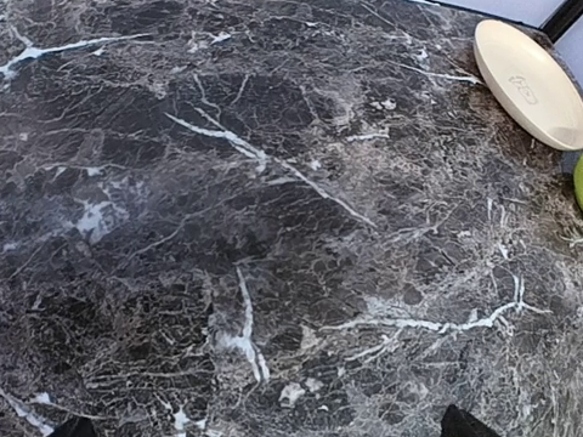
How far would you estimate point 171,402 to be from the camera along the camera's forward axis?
8.24 inches

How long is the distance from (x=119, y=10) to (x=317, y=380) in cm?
33.5

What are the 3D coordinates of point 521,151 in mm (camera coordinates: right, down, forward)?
(251, -73, 404)

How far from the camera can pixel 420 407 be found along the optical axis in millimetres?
253

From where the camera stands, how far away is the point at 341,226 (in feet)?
0.95

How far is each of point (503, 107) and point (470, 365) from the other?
29.8 centimetres

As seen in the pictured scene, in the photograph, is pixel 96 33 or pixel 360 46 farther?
pixel 360 46

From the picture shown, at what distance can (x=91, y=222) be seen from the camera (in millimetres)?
236

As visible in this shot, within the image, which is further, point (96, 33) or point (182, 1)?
point (182, 1)

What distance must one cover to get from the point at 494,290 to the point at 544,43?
20.24 inches

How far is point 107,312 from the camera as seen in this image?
21.8 cm

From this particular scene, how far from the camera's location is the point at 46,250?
8.64 inches

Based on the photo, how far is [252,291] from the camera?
25.1cm

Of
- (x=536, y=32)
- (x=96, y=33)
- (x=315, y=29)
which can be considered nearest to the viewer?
(x=96, y=33)

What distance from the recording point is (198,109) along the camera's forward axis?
29.4 centimetres

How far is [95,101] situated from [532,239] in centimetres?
39.4

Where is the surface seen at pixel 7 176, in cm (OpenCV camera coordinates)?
(-18.5, -2.8, 22.8)

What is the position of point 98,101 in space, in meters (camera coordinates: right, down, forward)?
(-0.138, -0.086, 0.271)

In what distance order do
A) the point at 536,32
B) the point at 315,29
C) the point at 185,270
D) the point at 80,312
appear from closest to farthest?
the point at 80,312 → the point at 185,270 → the point at 315,29 → the point at 536,32

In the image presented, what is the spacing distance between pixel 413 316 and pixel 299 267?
89 mm

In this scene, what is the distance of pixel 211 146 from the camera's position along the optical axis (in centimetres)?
28.4

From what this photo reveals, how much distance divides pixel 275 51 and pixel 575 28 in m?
0.64

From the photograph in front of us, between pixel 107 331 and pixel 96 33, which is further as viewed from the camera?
pixel 96 33
